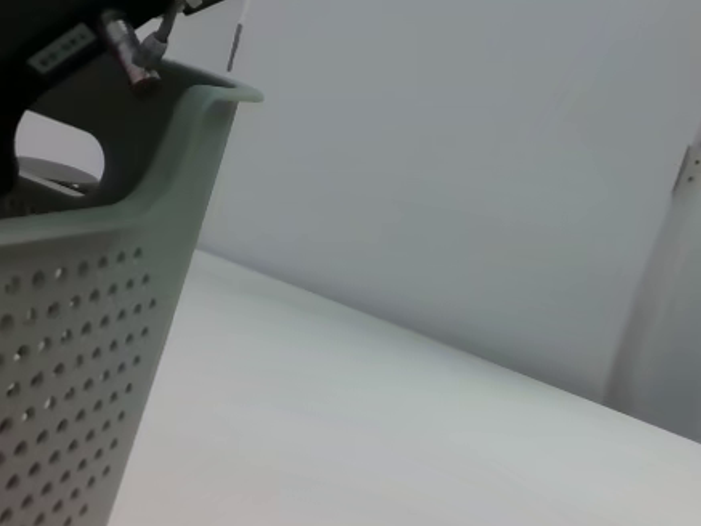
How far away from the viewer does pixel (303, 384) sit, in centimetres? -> 63.2 cm
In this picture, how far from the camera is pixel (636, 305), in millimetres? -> 804 mm
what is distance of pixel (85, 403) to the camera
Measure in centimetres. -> 29.9 cm
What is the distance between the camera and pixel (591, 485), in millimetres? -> 607 mm
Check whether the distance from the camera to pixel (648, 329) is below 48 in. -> yes
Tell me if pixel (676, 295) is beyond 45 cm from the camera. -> yes
